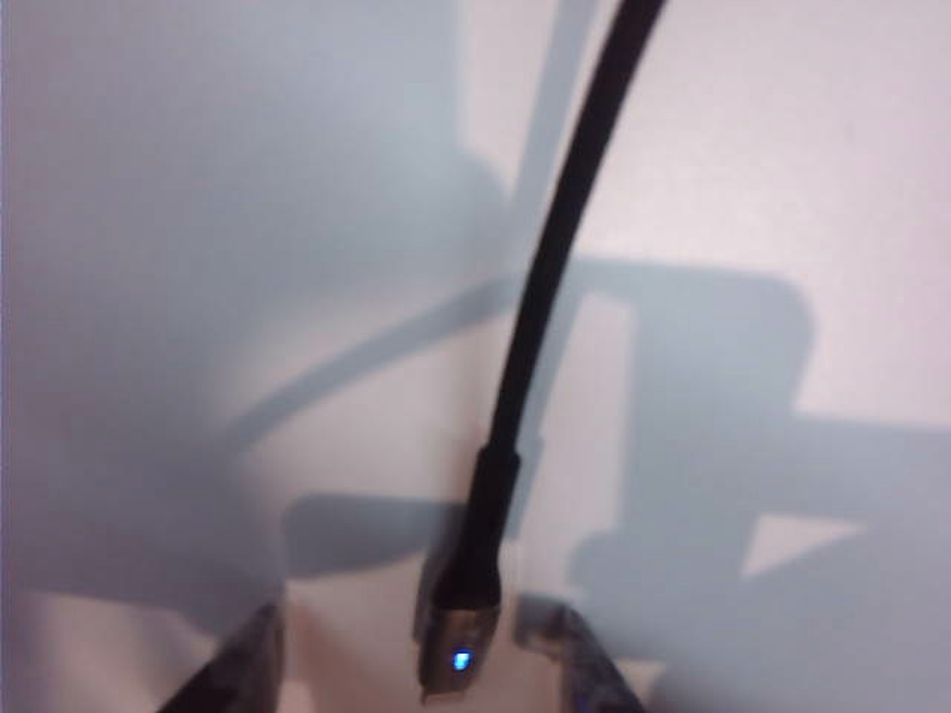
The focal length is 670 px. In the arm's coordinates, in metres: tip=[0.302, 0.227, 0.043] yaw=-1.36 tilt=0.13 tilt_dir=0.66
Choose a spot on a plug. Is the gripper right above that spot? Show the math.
Plug: at (464, 626)
Spot straight below the gripper: (423, 603)
Gap right in the picture ≈ 0.006 m
Gap up in the picture ≈ -0.002 m
Picture right, in the arm's axes = (cos(yaw), sin(yaw)) = (cos(-1.36), sin(-1.36)) = (0.209, -0.978)
Picture up, in the arm's axes = (-sin(yaw), cos(yaw)) = (0.978, 0.209)
Move = gap right × picture right + gap up × picture up = 0.006 × (0.209, -0.978) + (-0.002) × (0.978, 0.209) = (-0.001, -0.006) m
New position = tip + move = (0.302, 0.227) + (-0.001, -0.006) = (0.301, 0.221) m
Length of the move = √((-0.001)² + (-0.006)²) = 0.006 m
Lined up (within 0.02 m)? 0.006 < 0.02, so yes
